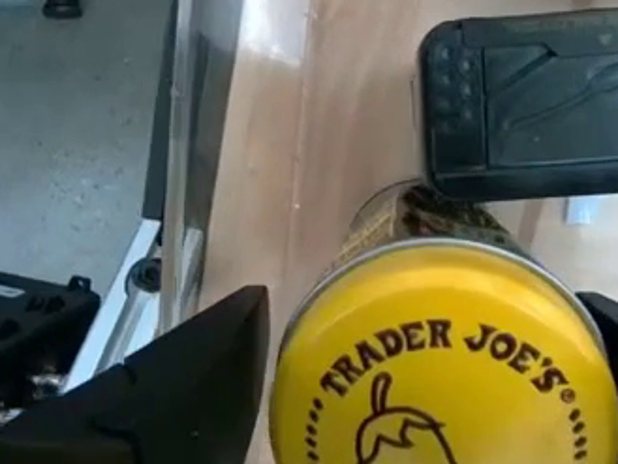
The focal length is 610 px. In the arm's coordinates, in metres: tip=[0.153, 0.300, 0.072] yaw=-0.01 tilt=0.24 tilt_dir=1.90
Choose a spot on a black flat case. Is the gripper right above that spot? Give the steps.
Black flat case: at (590, 96)
Where the gripper would land: (424, 315)
Offset right in the picture ≈ 0.027 m
Offset up in the picture ≈ 0.038 m
Picture right, in the arm's axes = (cos(yaw), sin(yaw)) = (cos(-0.01), sin(-0.01)) = (1.000, -0.010)
Picture up, in the arm's axes = (-sin(yaw), cos(yaw)) = (0.010, 1.000)
Move = offset right * picture right + offset up * picture up = 0.027 * (1.000, -0.010) + 0.038 * (0.010, 1.000) = (0.027, 0.038) m
Goal = tip + move = (0.153, 0.300) + (0.027, 0.038) = (0.180, 0.338) m
Distance to move = sqrt(0.027^2 + 0.038^2) = 0.047 m
Lined up (within 0.02 m)? 0.047 >= 0.02, so no
